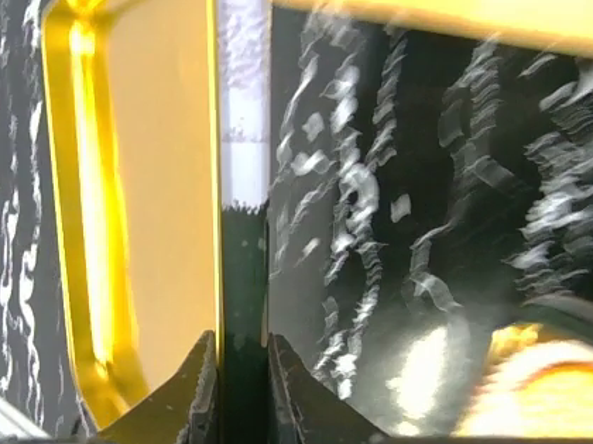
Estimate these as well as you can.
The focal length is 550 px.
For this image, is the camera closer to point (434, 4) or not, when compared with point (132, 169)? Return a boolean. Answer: false
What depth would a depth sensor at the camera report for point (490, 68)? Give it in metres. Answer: 0.267 metres
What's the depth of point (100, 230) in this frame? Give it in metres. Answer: 0.259 metres
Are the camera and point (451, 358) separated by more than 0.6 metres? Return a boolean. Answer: false
